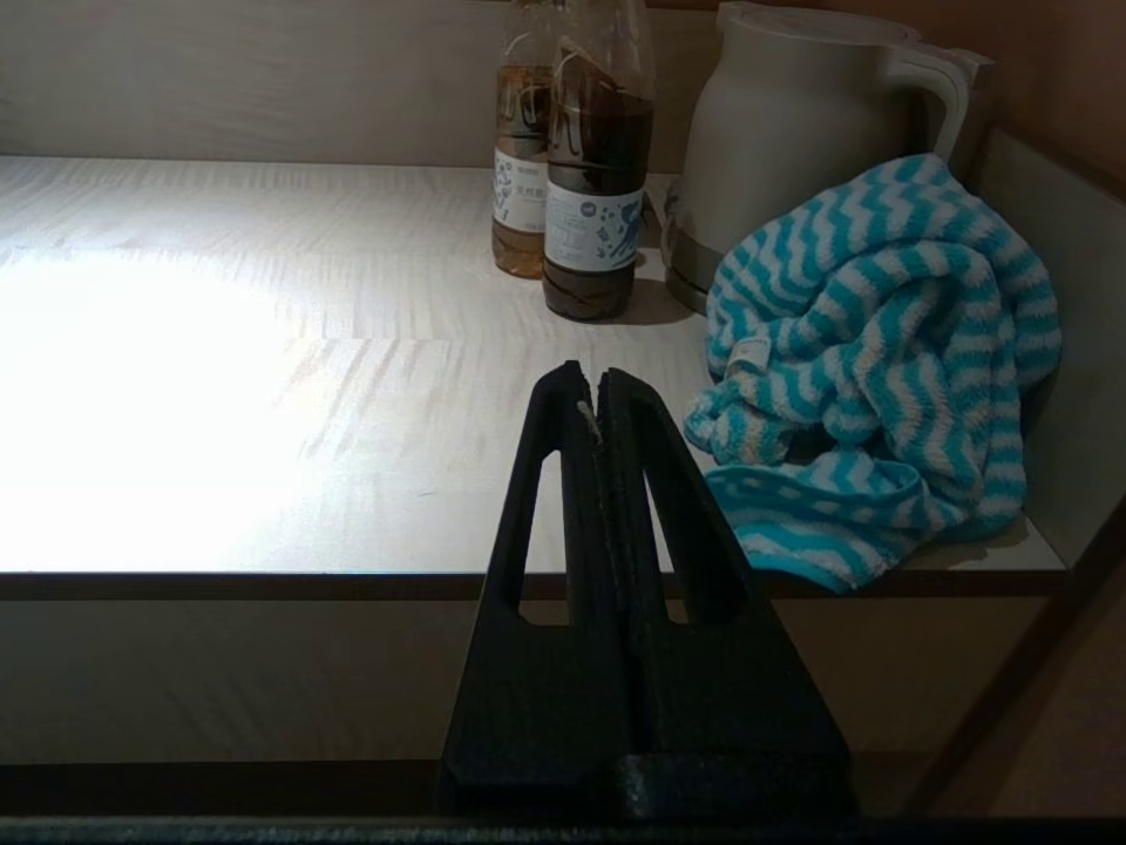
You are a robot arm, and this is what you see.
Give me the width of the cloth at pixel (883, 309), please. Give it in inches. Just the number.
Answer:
6.9
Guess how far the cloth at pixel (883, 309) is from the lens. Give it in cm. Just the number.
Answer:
36.3
